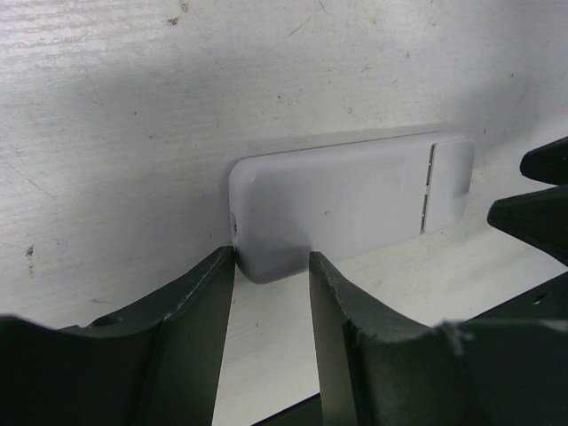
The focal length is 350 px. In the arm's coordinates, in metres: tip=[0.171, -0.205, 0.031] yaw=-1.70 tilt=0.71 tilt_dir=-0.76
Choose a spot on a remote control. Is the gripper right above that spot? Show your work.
Remote control: at (346, 204)
Going straight down, the gripper lands at: (270, 257)
Gap right in the picture ~ 0.036 m
Gap up in the picture ~ 0.019 m
Picture right, in the arm's axes = (cos(yaw), sin(yaw)) = (cos(-1.70), sin(-1.70)) = (-0.129, -0.992)
Picture up, in the arm's axes = (-sin(yaw), cos(yaw)) = (0.992, -0.129)
Move = gap right * picture right + gap up * picture up = 0.036 * (-0.129, -0.992) + 0.019 * (0.992, -0.129) = (0.014, -0.038) m
Goal = tip + move = (0.171, -0.205) + (0.014, -0.038) = (0.185, -0.243) m
Distance to move = sqrt(0.014**2 + (-0.038)**2) = 0.040 m
Lined up (within 0.02 m)? 0.040 >= 0.02, so no
